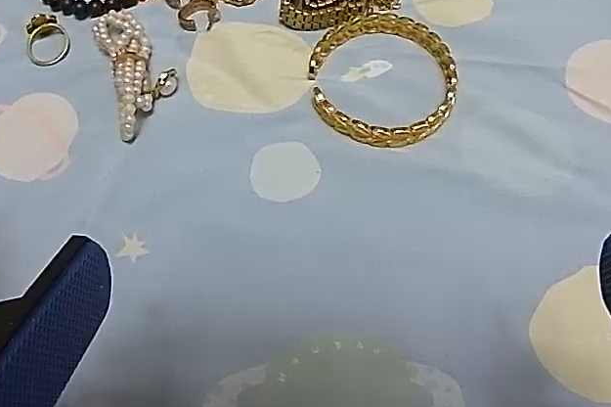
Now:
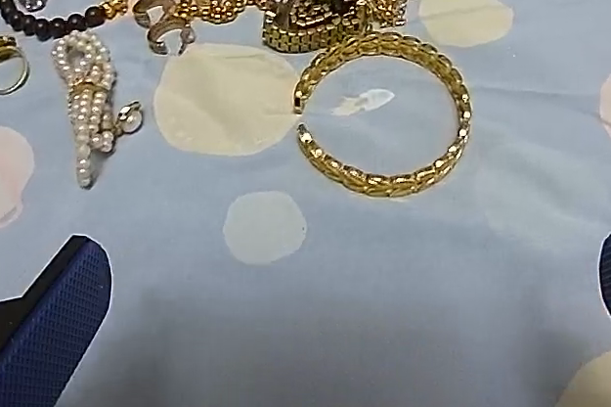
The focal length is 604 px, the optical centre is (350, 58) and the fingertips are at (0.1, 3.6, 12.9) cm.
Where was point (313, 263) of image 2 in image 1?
[326, 201]
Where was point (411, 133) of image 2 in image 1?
[407, 96]
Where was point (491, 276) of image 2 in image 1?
[477, 211]
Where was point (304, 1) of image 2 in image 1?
out of view
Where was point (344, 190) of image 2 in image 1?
[352, 141]
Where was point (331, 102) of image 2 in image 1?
[340, 70]
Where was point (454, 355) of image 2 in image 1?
[446, 281]
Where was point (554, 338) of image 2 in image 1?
[531, 266]
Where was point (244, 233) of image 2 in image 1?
[268, 176]
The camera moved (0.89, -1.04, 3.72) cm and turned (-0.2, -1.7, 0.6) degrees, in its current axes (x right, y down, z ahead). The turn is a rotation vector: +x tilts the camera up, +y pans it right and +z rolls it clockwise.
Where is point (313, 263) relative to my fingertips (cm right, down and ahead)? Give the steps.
In image 1: (326, 201)
Lens distortion: too large to triangulate
Estimated depth ≈ 16.2 cm
Right of the camera ≈ -1.0 cm
Down from the camera ≈ 5.7 cm
Offset = (right, down, depth) - fingertips = (-1.0, 5.7, 16.2) - (0.1, 3.6, 12.9) = (-1.1, 2.1, 3.3) cm
Is that point where the fingertips would close? no
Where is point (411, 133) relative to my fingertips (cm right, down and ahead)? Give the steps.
In image 1: (407, 96)
Lens distortion: small
Without the rotation = (407, 96) rotated by (0.2, 1.7, -0.6) degrees = (426, 93)
Shift in y = 93 - 133 = -40 px
Pixels from centre = 93 - 58 = 35 px
Depth = (focal length × move down - pixels from centre × move ahead) / shift = (604 × (-1.04) - 35 × 3.72) / (-40) = (-628.16 - 130.2) / (-40) = -758.36 / (-40) = 19.0 cm
Right of the camera = (x - centre x) × depth / focal length = (411 - 350) × 19.0 / 604 = 1.9 cm
Down from the camera = (y - centre y) × depth / focal length = (133 - 58) × 19.0 / 604 = 2.4 cm
Offset = (right, down, depth) - fingertips = (1.9, 2.4, 19.0) - (0.1, 3.6, 12.9) = (1.8, -1.2, 6.1) cm
Is that point where the fingertips would close? no
